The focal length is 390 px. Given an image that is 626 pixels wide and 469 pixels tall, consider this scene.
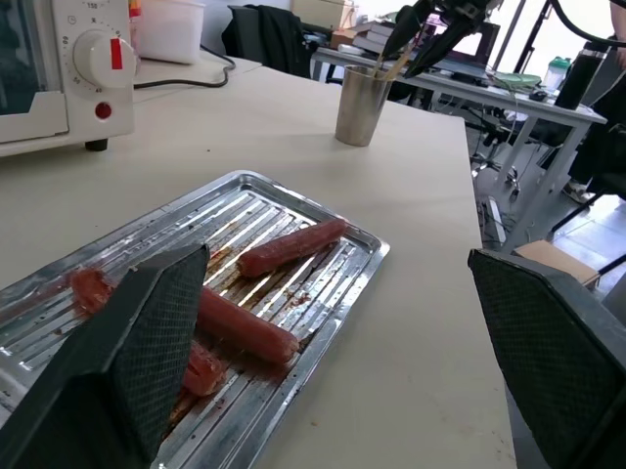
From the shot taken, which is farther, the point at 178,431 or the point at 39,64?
the point at 39,64

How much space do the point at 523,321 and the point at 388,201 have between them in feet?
0.98

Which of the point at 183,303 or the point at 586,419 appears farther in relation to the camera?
the point at 183,303

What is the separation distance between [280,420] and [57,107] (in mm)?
268

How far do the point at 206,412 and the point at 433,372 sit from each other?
115mm

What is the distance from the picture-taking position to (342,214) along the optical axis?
1.059 ft

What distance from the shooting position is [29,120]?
0.27 meters

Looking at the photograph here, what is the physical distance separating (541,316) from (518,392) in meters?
0.02

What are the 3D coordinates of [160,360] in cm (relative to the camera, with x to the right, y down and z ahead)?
(-2.8, 2.3, 7.1)

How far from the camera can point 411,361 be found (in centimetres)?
20.4

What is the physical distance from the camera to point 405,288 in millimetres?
254

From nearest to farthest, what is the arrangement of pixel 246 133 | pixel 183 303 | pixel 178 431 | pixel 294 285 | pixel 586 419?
pixel 586 419
pixel 183 303
pixel 178 431
pixel 294 285
pixel 246 133

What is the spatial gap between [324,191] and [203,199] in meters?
0.12

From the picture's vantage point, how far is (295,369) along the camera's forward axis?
180mm

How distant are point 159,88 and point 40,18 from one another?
29.1 centimetres

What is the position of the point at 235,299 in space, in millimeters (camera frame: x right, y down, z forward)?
(-43, 35, 215)

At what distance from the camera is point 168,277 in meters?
0.07

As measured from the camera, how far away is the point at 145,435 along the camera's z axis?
0.215 ft

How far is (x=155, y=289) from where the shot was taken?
6.9 centimetres

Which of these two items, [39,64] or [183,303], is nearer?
[183,303]

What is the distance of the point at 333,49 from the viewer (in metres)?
1.52

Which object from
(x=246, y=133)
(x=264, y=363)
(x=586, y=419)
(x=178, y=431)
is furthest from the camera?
(x=246, y=133)

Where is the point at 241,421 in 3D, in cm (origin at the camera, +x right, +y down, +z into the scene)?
(-2.9, 7.5, 15.5)
